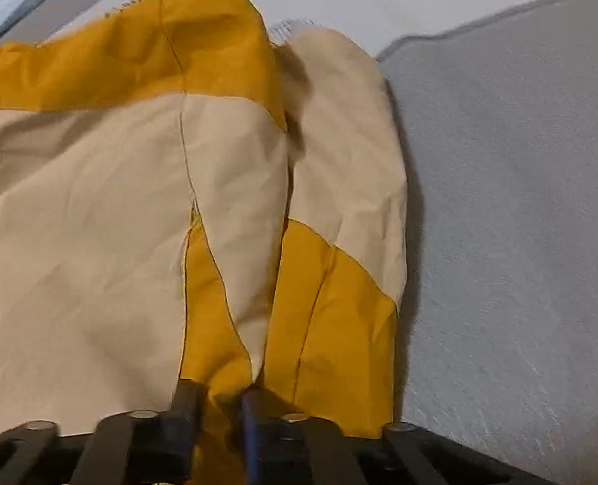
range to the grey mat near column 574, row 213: 19 centimeters
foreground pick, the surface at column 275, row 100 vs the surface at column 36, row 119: the surface at column 275, row 100
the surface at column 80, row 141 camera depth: 22 centimeters
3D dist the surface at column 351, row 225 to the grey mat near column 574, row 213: 11 centimeters
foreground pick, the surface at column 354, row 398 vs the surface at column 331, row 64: the surface at column 354, row 398
